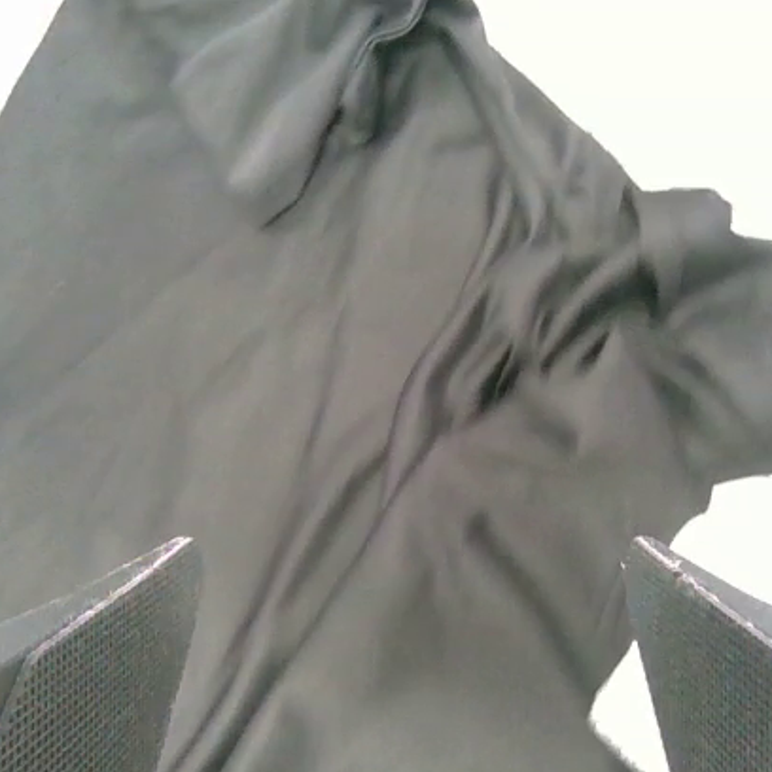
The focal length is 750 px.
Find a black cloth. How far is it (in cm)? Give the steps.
Location: (277, 284)
Edge pixels: (161, 761), (553, 107)
Size in the image = sqrt((553 - 161)^2 + (761 - 107)^2) = 762 px
Actual size: about 35.9 cm
Depth = focal length * actual size / size in the image = 750 * 35.9 / 762 = 35.3 cm
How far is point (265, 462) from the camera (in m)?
0.35
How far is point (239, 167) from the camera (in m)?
0.37
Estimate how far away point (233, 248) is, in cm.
36.7
